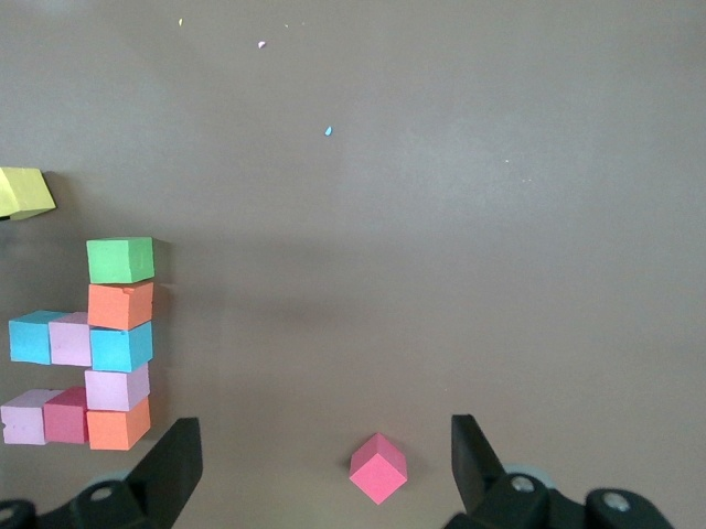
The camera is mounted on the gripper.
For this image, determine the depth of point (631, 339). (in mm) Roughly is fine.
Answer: 611
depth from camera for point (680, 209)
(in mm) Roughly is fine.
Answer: 578
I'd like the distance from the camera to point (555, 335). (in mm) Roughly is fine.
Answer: 617
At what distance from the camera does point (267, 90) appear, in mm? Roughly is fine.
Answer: 589
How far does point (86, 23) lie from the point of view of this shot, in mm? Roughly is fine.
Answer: 590
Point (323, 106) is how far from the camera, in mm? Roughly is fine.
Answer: 588
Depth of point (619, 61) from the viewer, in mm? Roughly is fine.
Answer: 554
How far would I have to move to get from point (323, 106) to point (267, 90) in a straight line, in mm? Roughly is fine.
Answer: 81
